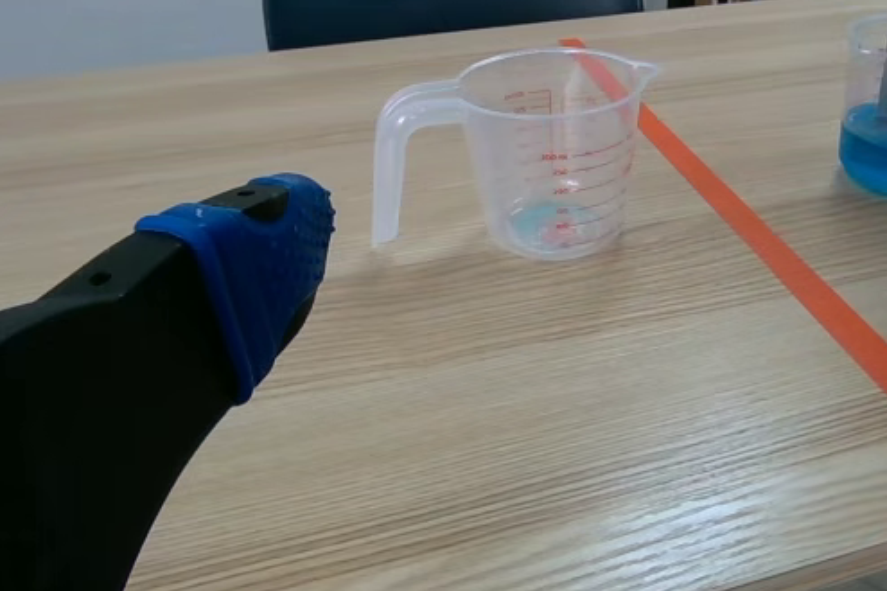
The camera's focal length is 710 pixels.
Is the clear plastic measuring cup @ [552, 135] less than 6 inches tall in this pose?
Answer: yep
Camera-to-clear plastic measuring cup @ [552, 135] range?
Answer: 12.0 inches
